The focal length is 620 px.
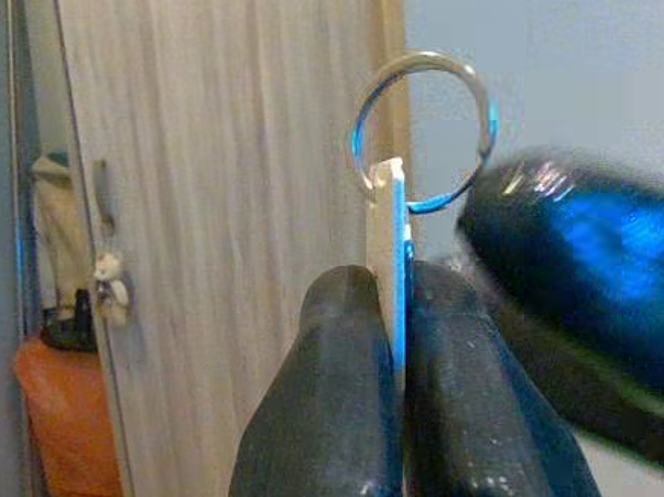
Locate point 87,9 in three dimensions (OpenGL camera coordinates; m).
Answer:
(-0.321, 0.313, -0.807)

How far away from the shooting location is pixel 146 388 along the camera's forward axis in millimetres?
926

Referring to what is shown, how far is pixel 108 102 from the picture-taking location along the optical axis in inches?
32.84

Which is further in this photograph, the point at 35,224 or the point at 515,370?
the point at 35,224

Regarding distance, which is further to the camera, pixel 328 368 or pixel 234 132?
pixel 234 132

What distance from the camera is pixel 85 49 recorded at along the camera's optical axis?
82.2 cm

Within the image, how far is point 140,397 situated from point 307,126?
18.81 inches

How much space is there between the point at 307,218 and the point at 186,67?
25.0cm

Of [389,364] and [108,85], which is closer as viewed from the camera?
[389,364]

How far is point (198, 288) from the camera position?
0.879 meters

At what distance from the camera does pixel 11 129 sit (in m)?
1.046

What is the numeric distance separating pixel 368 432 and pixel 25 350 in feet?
3.681

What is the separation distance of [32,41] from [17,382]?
0.584 metres

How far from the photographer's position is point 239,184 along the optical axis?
82.7 centimetres

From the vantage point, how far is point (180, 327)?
89.8 cm

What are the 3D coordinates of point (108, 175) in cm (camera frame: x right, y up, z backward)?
(-31.1, 10.2, -86.2)

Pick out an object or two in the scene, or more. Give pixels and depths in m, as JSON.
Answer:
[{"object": "flat key tag", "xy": [389, 219], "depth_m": 0.083}]

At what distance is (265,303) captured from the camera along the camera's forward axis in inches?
34.19
